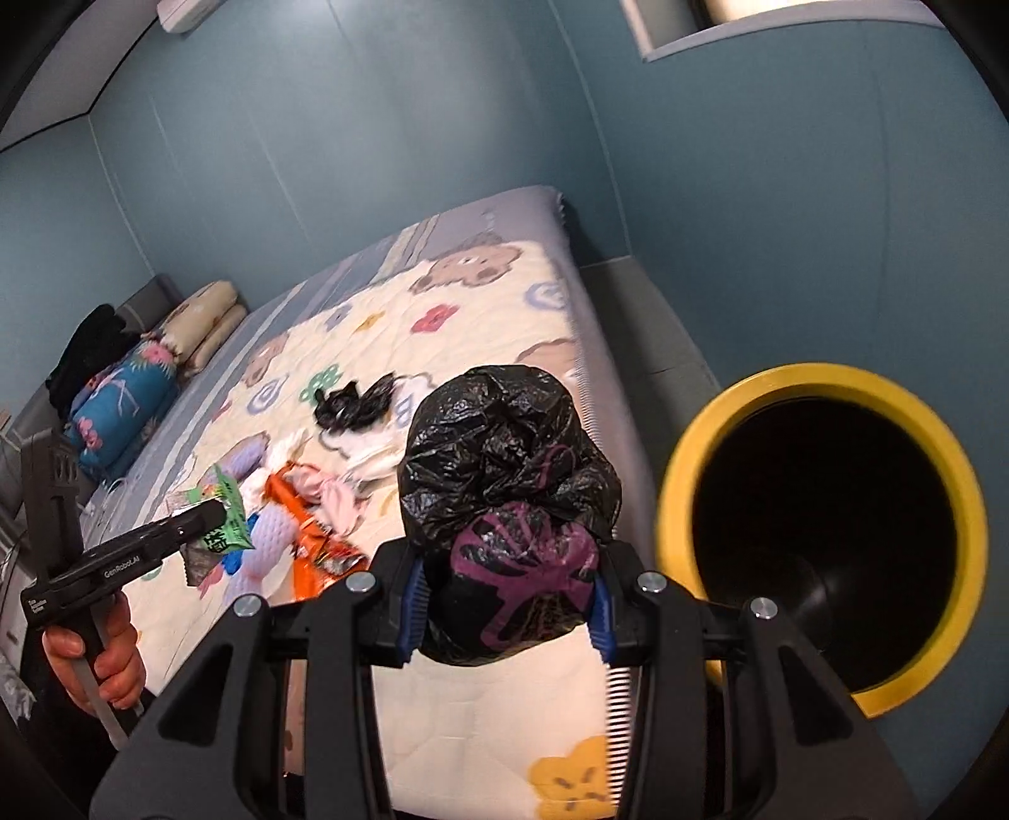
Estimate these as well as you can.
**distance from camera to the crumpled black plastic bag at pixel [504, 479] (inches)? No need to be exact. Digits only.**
4

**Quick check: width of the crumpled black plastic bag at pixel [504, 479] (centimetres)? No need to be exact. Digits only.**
6

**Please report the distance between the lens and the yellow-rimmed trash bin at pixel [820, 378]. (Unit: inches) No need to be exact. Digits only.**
10

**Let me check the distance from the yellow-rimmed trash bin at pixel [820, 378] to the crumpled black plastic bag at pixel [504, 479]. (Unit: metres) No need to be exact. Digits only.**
0.30

